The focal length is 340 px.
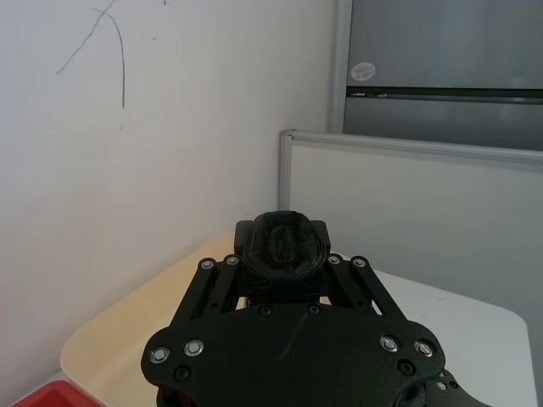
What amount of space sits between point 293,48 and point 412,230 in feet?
1.492

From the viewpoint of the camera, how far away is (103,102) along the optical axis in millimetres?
371

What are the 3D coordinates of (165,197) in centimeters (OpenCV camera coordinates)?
(-15.8, -1.1, 50.4)

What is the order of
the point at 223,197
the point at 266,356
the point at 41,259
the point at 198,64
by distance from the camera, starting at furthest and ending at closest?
1. the point at 223,197
2. the point at 198,64
3. the point at 41,259
4. the point at 266,356

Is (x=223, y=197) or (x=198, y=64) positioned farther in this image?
(x=223, y=197)

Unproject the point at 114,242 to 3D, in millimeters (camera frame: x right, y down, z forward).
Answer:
(-213, 52, 451)

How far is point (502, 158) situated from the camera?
1.870 ft

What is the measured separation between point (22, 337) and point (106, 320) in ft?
0.288

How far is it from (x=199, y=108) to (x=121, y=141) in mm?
141

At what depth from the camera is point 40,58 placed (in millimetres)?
306

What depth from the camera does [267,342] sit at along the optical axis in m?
0.107

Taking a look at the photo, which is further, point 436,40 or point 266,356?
point 436,40

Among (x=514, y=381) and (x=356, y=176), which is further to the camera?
(x=356, y=176)

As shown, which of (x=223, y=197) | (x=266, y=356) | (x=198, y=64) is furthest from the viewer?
(x=223, y=197)

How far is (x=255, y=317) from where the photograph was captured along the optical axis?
117mm

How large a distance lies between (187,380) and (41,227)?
351mm

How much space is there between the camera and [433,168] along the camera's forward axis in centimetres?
62.9

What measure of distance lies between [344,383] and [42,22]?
1.229 ft

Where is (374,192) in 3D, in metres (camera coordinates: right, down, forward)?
(0.218, -0.025, 0.700)

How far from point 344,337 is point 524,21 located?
3.030 ft

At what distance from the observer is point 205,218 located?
1.969 ft

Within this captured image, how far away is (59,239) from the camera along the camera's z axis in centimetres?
38.6

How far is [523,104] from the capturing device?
765 millimetres
